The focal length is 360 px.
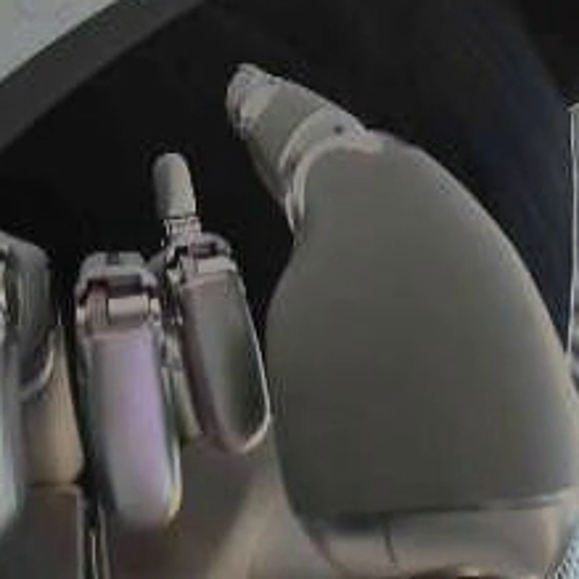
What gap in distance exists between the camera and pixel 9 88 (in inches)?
7.52

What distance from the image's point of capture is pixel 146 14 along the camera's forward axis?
0.280m

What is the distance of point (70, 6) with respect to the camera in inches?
6.89

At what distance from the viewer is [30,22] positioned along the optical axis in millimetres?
154
